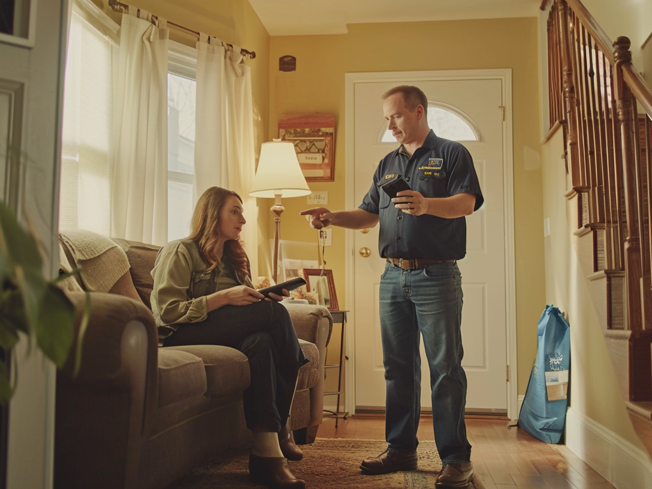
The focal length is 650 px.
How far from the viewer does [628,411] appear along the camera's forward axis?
2.10 metres

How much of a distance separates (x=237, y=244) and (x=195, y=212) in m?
0.21

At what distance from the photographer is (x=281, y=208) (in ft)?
12.8

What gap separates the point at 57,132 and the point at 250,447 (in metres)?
1.82

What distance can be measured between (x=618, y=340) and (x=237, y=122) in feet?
8.01

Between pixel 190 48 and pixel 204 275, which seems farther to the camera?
pixel 190 48

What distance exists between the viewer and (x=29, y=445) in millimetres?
1305

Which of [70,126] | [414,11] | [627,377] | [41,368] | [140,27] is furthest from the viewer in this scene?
[414,11]

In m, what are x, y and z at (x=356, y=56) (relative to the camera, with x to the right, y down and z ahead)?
(0.21, -1.30, 4.48)

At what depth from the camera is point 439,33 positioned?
175 inches

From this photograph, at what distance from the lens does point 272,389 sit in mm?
2159

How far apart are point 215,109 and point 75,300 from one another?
221cm

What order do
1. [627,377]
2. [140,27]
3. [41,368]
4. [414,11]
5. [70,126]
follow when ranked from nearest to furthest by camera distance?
[41,368], [627,377], [70,126], [140,27], [414,11]

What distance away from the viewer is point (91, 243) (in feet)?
7.92

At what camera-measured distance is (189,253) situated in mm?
2407

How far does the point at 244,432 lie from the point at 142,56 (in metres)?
1.81

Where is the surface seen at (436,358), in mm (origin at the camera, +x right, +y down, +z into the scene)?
(394, 408, 2340)

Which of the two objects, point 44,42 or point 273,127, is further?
point 273,127

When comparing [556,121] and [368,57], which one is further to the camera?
[368,57]

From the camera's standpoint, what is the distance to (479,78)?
4.36 metres

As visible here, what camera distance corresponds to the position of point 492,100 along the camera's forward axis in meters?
4.34

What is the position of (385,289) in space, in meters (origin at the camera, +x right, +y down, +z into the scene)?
(0.23, 0.18, 2.53)

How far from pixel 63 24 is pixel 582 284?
2.51 meters
